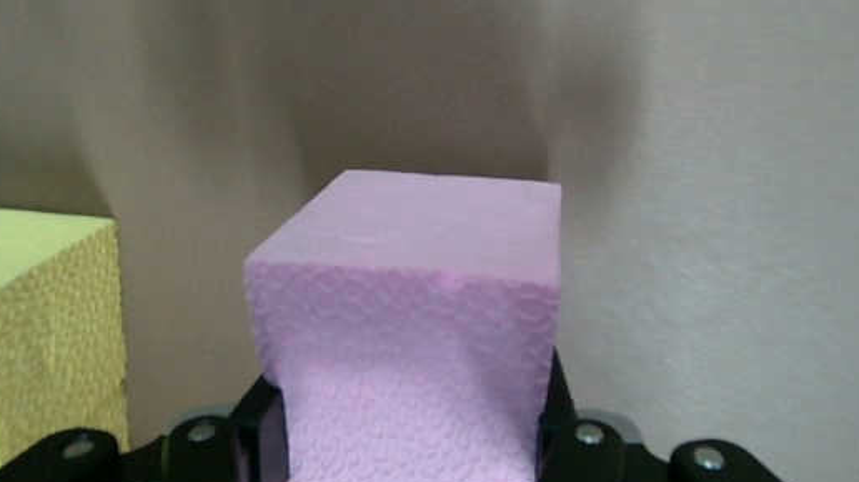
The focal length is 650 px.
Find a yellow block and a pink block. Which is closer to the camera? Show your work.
Yellow block: at (24, 344), depth ≈ 17.5 cm
Pink block: at (405, 296), depth ≈ 11.7 cm
Depths: 11.7 < 17.5
Answer: pink block
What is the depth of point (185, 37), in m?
0.20
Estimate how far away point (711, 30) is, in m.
0.17
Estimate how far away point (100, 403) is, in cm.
21.4
